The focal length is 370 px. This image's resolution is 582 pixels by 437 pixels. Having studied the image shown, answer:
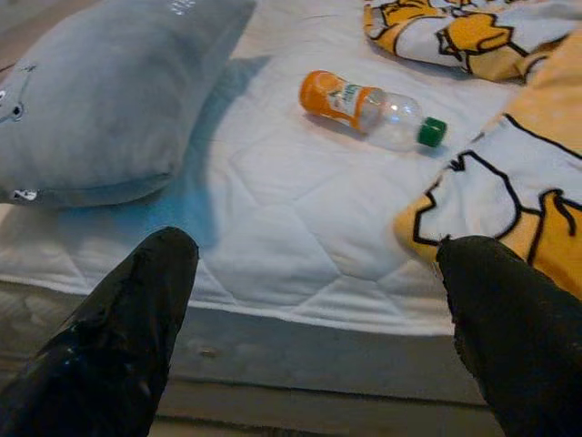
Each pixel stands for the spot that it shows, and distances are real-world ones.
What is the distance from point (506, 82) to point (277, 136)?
305mm

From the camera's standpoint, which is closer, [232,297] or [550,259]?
[550,259]

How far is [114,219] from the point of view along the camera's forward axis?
1.410 feet

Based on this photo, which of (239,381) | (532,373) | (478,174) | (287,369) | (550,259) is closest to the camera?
(532,373)

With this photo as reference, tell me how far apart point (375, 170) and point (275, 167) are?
0.370ft

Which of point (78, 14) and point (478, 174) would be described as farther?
point (78, 14)

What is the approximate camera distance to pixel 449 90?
0.497 meters

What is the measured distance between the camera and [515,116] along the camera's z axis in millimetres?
414

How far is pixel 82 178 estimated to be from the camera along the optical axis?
1.110 feet

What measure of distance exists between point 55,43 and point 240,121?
8.69 inches

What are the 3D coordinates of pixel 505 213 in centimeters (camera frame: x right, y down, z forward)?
(20.2, -0.5, 34.5)

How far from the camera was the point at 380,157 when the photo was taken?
422 mm

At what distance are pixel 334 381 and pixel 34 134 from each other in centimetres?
45.8

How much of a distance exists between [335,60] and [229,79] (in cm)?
17.6

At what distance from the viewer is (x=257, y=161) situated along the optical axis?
0.448 m

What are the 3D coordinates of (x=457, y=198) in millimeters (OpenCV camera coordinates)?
(163, -20, 357)

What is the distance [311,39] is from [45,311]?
23.72 inches

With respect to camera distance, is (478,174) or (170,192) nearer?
(478,174)

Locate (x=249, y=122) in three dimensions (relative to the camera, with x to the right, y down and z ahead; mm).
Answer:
(-51, -130, 508)

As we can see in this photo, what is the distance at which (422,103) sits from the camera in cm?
48.3

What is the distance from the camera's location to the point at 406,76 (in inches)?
21.31

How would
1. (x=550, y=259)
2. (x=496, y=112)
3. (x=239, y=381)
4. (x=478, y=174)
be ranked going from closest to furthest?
(x=550, y=259)
(x=478, y=174)
(x=496, y=112)
(x=239, y=381)

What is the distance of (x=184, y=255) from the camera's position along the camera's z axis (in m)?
0.095
